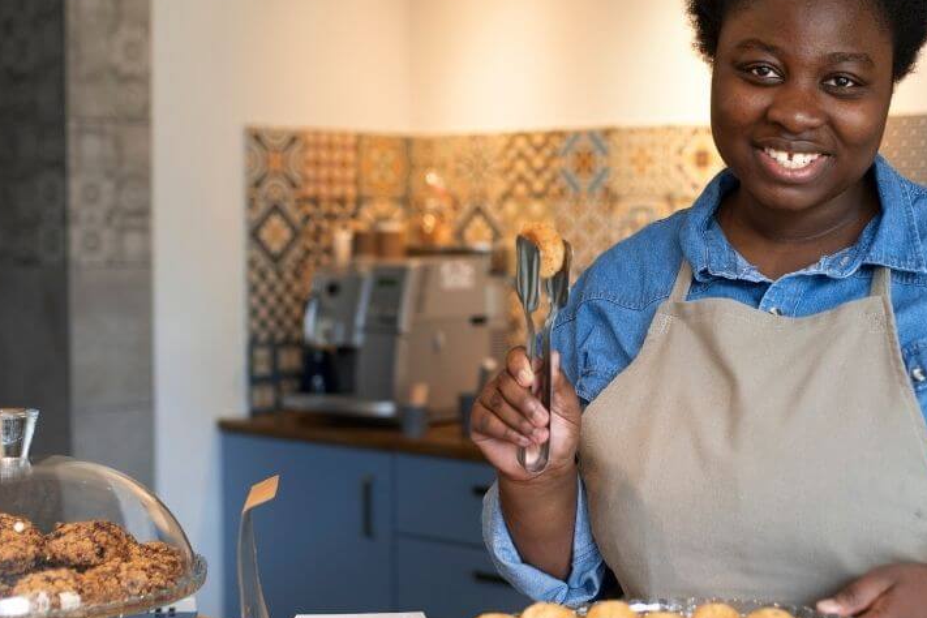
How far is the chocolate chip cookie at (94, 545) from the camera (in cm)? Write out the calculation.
Endpoints: (44, 549), (133, 539)
Physical size ≈ 8.5 cm
Size in pixels = √((133 - 44)² + (549 - 539)²) = 90 px
Focal length ≈ 1570 px
Depth = focal length × physical size / size in pixels = 1570 × 8.5 / 90 = 148.3 cm
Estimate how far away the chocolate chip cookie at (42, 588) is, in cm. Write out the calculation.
Endpoints: (11, 593), (77, 588)
Physical size ≈ 6.0 cm
Size in pixels = √((77 - 11)² + (593 - 588)²) = 66 px
Depth = focal length × physical size / size in pixels = 1570 × 6.0 / 66 = 142.7 cm
